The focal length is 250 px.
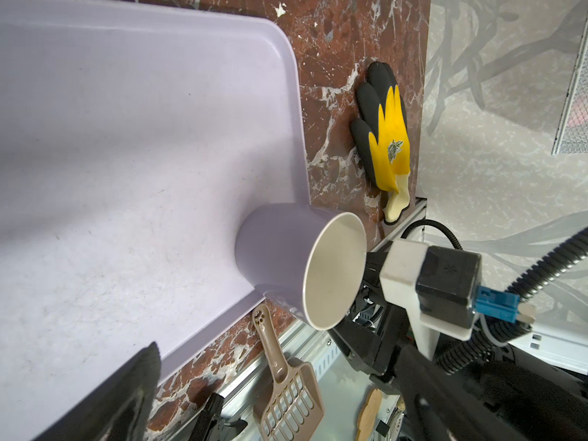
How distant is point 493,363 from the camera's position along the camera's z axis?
0.190 m

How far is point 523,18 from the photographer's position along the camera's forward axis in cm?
45.9

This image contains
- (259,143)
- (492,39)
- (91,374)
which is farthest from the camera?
(492,39)

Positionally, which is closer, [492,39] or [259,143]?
[259,143]

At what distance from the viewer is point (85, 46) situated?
0.125 meters

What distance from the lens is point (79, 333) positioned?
144 millimetres

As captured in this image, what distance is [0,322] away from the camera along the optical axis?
11.7 centimetres

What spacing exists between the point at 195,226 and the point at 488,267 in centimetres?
69.2

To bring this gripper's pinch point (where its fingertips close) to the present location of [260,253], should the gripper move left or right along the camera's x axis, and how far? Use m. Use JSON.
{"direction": "left", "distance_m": 0.020}

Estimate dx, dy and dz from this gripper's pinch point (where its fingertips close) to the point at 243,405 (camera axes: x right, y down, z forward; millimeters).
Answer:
(-49, 140, 177)

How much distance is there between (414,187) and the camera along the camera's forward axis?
0.575 m

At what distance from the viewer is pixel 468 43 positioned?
51.2 cm

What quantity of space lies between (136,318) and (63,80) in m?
0.141

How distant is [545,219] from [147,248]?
698 millimetres

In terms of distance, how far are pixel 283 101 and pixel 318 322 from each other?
18.7 cm

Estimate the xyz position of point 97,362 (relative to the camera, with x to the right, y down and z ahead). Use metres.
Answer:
(-0.128, 0.087, 0.154)

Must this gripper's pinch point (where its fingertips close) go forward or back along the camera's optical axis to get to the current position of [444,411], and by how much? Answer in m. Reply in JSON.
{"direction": "back", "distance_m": 0.022}

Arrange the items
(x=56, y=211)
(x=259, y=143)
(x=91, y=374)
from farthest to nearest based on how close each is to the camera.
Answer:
(x=259, y=143) → (x=91, y=374) → (x=56, y=211)

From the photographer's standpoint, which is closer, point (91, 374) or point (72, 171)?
point (72, 171)

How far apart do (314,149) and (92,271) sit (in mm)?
232

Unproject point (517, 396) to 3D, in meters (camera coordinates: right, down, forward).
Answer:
(0.145, 0.107, 0.172)

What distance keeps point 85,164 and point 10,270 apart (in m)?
0.062

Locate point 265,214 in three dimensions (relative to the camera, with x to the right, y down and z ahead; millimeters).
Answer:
(-25, -5, 214)

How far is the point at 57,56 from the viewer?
117 mm

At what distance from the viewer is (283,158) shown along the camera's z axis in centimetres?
25.0

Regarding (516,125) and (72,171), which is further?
(516,125)

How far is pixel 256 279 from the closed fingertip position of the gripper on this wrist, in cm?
11.4
